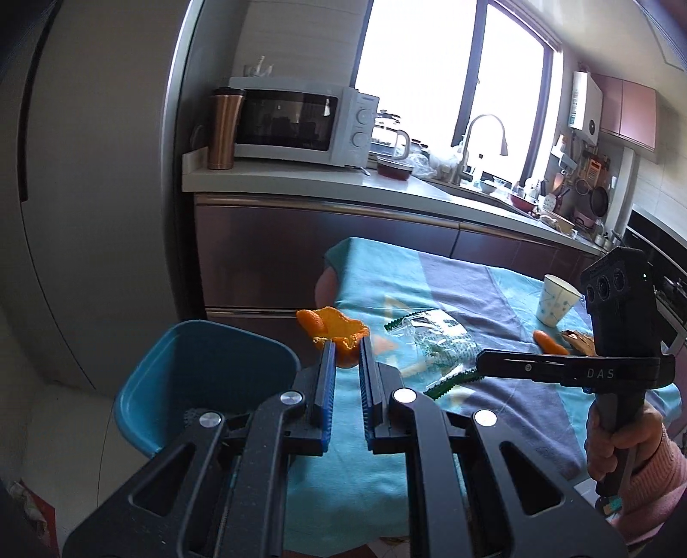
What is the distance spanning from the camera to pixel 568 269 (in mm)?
1061

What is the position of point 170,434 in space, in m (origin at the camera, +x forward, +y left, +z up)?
(0.269, 0.252, -0.226)

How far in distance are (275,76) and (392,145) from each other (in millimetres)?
578

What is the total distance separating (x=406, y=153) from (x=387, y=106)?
38.3 cm

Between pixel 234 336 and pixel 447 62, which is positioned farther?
pixel 447 62

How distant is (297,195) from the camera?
1.891ft

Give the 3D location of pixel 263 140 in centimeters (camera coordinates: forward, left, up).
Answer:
(66.0, 23.3, 39.5)

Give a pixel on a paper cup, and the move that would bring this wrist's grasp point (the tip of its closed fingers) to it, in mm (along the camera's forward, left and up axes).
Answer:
[557,306], offset (227, -381, -16)

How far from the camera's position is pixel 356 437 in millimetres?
181

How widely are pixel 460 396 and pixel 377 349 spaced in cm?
10.2

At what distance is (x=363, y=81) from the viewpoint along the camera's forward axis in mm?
1025

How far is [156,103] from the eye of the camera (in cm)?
30.8

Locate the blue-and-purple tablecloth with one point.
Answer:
[451,296]

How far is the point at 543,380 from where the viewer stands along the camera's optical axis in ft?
0.445

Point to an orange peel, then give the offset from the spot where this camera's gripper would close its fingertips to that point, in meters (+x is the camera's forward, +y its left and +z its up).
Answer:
[333,330], offset (0.009, 0.006, 0.007)

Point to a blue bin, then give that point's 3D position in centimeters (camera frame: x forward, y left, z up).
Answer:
(201, 378), at (33.3, 21.5, -15.0)

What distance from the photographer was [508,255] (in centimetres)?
85.1

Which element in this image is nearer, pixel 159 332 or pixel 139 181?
pixel 139 181

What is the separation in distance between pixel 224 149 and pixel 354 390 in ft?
1.924

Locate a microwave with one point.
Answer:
(301, 124)

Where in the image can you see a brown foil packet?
(579,340)

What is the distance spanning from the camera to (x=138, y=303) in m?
0.508

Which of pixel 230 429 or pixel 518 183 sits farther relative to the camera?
pixel 518 183
